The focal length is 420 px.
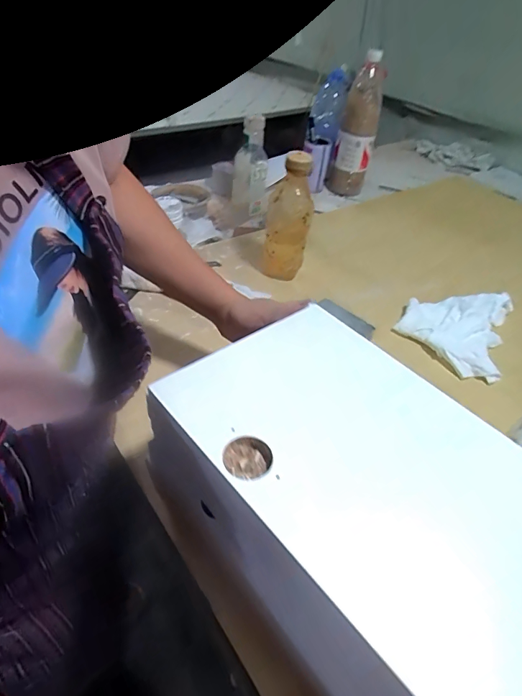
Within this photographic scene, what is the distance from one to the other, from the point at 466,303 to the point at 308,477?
0.446 meters

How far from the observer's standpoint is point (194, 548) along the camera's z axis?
402 mm

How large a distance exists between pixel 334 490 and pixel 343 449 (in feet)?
0.145

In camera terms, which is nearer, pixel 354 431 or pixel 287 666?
pixel 287 666

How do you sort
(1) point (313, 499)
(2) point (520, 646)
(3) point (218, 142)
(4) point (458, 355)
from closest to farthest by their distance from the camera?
(2) point (520, 646)
(1) point (313, 499)
(4) point (458, 355)
(3) point (218, 142)

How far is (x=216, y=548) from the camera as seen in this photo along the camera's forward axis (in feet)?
1.280

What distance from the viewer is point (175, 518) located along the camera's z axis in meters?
0.421

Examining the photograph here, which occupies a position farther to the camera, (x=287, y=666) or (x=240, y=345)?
(x=240, y=345)

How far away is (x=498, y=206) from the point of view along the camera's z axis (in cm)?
110.0

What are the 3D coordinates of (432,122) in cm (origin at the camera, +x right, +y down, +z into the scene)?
(58.1, -76.3, 143.7)

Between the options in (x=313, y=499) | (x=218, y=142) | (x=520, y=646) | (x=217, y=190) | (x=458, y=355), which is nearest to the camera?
(x=520, y=646)

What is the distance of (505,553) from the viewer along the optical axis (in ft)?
1.137

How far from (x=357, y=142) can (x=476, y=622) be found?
0.964 metres

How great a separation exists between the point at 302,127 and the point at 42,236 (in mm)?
1825

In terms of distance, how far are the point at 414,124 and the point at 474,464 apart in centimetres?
146.6

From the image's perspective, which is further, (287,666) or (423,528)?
(423,528)

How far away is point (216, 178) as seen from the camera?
3.387ft

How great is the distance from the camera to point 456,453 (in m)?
0.364

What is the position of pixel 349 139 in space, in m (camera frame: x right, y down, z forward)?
(0.211, -0.498, 1.015)

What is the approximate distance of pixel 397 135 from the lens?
1.514 m

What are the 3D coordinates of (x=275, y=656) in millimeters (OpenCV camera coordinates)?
(12, 255, 351)

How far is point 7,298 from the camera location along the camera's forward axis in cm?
23.5

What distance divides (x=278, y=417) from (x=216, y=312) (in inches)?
5.41
